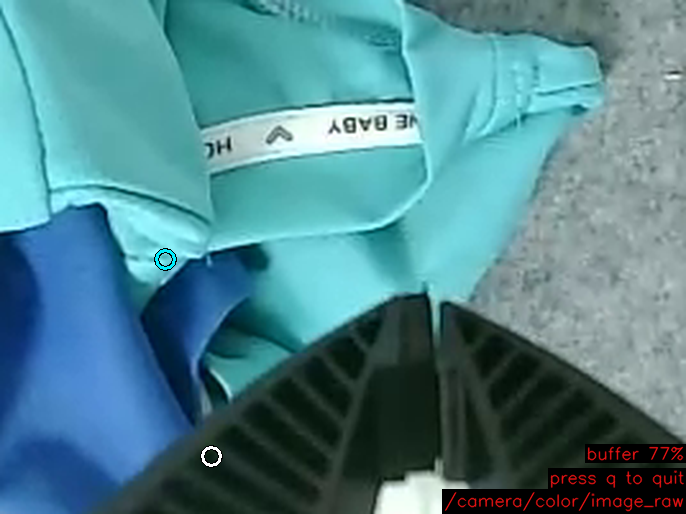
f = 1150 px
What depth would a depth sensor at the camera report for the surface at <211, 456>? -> The depth is 0.105 metres.
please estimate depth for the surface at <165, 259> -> Roughly 0.214 metres.
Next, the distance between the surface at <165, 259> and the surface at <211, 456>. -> Just about 0.113 metres.
